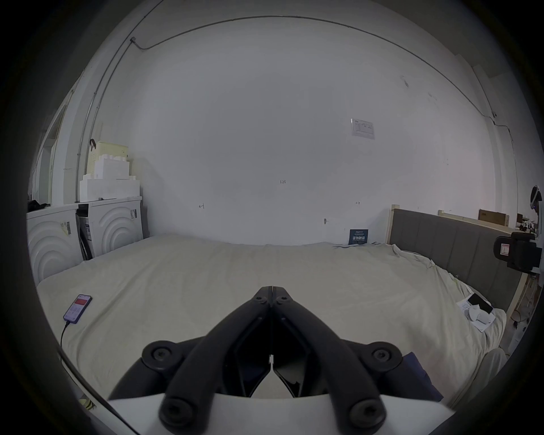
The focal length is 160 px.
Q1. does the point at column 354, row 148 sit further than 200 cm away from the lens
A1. no

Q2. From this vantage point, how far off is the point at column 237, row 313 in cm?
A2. approximately 7.6 cm

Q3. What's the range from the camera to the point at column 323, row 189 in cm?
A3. approximately 117.3 cm

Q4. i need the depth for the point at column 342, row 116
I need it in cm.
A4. approximately 107.3 cm

